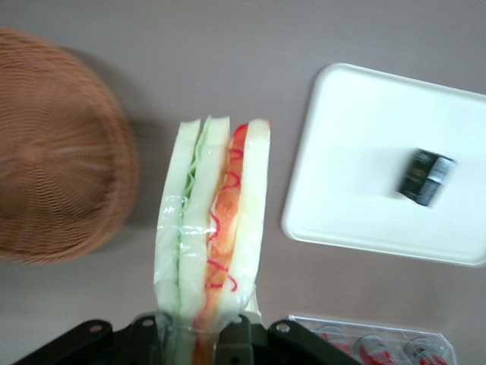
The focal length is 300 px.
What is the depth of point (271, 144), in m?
0.434
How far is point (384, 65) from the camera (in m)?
0.409
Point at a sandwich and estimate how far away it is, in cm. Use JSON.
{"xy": [213, 228], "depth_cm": 12.3}
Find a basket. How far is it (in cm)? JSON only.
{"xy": [53, 152], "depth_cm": 40.3}
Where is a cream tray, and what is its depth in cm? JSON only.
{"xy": [357, 152], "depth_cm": 44.2}
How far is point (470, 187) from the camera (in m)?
0.471
